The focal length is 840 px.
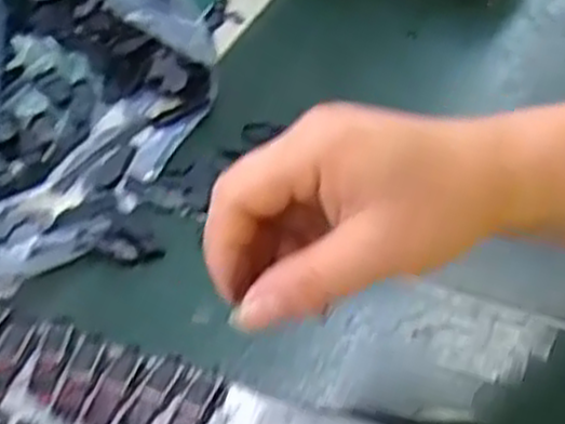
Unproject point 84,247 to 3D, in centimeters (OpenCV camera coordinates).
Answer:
(-10.3, 1.8, 45.7)

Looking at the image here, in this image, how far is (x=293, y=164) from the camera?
286 mm

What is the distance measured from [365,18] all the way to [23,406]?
0.353m

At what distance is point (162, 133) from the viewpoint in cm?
51.9

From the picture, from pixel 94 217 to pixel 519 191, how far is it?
10.32 inches

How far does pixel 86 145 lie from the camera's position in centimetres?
52.2

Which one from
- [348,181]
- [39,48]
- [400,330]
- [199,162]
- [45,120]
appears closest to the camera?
[348,181]

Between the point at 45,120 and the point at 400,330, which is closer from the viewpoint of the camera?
the point at 400,330

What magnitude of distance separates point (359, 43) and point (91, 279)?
24.2 centimetres

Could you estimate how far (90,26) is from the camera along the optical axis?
24.55 inches

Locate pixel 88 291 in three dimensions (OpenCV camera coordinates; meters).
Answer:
(-0.101, 0.041, 0.459)

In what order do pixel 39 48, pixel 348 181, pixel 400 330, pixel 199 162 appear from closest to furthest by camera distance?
1. pixel 348 181
2. pixel 400 330
3. pixel 199 162
4. pixel 39 48

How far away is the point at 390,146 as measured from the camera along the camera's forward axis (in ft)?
0.942

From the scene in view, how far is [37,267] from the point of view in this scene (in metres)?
0.447

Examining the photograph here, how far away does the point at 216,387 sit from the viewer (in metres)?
0.342

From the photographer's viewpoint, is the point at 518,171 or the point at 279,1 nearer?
the point at 518,171

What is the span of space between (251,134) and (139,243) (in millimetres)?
100

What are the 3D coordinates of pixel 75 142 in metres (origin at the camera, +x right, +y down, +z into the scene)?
(-0.130, -0.045, 0.543)

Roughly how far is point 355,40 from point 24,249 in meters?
0.260

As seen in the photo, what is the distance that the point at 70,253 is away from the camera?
0.454m

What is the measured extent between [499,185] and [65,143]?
0.327m

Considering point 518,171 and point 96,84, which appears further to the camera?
point 96,84

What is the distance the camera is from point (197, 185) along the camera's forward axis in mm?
490
